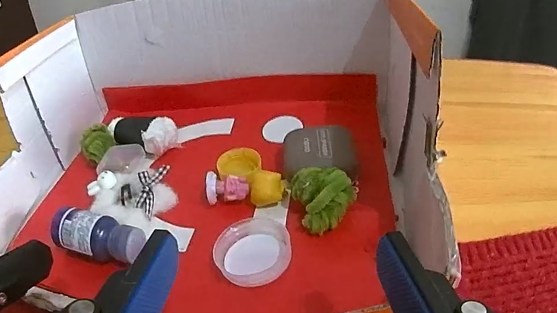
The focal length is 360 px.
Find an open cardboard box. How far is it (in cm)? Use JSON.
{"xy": [232, 35], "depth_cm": 27.7}
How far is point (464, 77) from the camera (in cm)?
34.1
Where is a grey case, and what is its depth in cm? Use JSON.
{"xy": [321, 148], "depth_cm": 23.0}
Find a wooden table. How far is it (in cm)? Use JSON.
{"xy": [527, 146], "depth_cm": 24.6}
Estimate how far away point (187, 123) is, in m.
0.30
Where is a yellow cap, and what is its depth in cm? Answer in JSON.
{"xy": [240, 163], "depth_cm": 24.6}
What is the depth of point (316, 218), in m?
0.19
